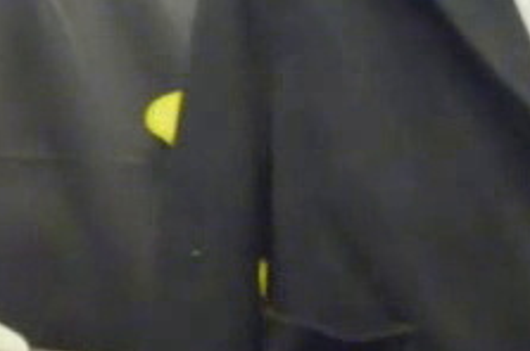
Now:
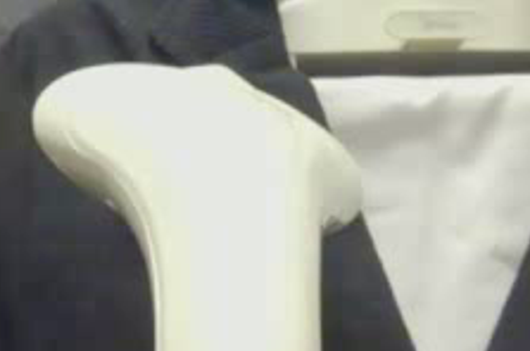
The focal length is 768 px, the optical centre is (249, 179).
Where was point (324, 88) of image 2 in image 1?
out of view
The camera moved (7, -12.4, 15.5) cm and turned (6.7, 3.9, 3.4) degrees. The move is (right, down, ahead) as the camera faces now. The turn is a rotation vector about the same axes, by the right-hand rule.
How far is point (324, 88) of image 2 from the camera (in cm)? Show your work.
Match in image 1: out of view, so can't triangulate
Depth ~ 31.6 cm
